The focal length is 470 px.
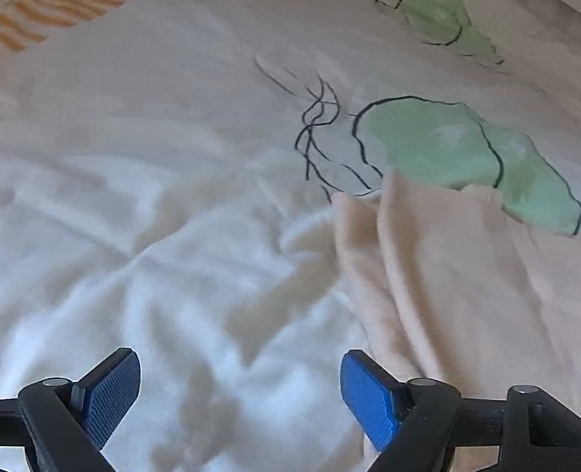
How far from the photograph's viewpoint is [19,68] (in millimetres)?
275

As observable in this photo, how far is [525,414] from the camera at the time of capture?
0.083 meters

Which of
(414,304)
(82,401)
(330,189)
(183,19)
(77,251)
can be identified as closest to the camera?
(82,401)

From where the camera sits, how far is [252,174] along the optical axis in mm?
260

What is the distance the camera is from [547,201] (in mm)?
362

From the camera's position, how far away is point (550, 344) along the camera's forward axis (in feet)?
0.734

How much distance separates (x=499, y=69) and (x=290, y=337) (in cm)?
67.2

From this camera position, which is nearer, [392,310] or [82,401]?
[82,401]

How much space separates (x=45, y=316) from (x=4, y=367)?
2.6 cm

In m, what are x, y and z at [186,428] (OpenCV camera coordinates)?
(-0.034, 0.065, 0.145)

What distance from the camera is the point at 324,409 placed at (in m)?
0.170

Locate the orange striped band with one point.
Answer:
(58, 1)

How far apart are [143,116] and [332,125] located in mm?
143

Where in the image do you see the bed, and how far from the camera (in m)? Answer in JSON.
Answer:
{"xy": [58, 241], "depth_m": 0.182}

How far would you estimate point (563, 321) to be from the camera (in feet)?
0.793

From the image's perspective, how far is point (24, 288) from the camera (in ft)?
0.524

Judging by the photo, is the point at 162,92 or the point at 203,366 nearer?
the point at 203,366

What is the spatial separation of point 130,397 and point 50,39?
323 millimetres

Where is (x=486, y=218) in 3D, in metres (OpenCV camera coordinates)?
(0.129, -0.012, 0.288)
